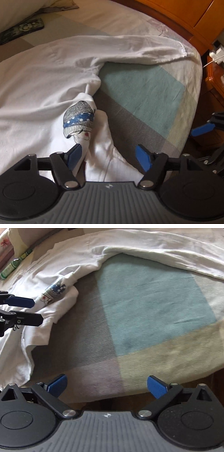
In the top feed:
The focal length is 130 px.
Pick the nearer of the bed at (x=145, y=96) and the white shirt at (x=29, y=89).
The white shirt
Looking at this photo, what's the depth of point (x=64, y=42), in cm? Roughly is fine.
28 centimeters
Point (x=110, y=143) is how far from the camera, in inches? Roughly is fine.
8 inches
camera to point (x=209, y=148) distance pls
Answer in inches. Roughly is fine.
27 inches
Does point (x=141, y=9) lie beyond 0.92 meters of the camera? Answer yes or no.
No
